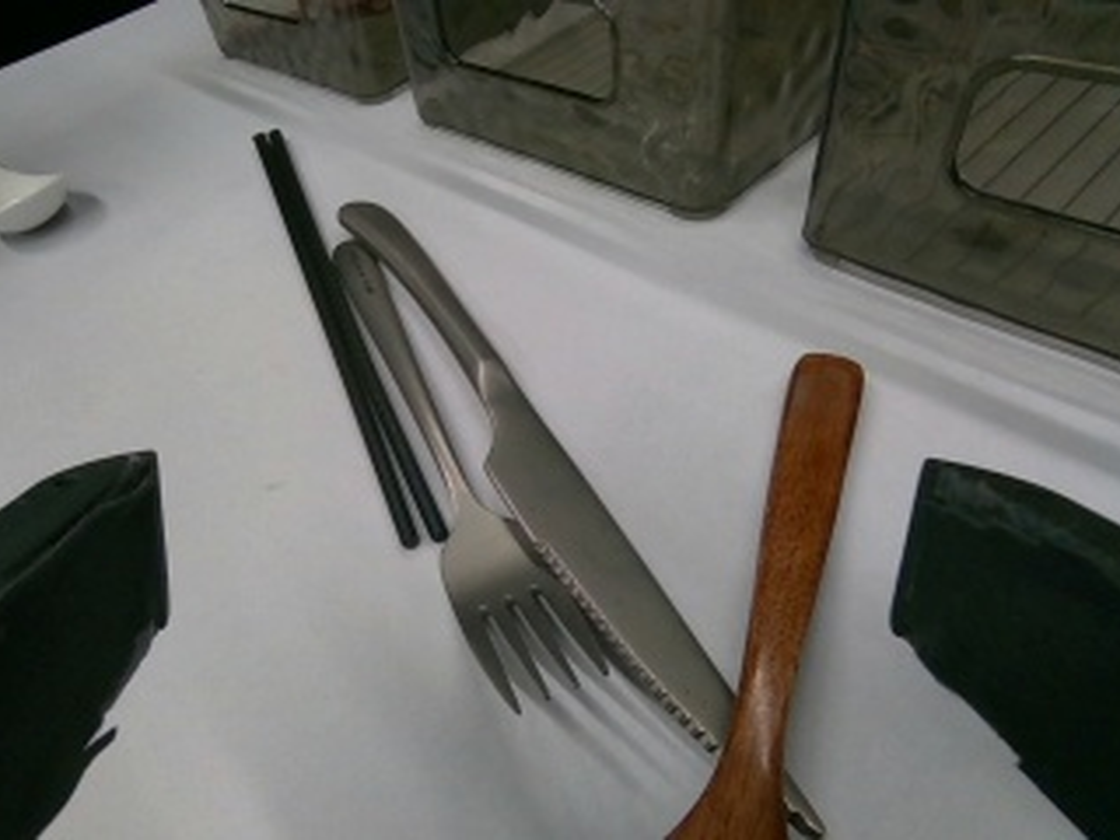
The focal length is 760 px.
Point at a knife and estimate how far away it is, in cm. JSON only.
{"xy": [589, 551], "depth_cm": 16.5}
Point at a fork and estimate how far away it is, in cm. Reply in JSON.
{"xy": [509, 600], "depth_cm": 16.3}
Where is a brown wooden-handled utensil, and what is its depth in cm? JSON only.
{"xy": [813, 446], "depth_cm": 16.9}
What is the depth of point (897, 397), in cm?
17.9
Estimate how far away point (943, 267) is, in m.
0.19
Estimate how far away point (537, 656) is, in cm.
15.6
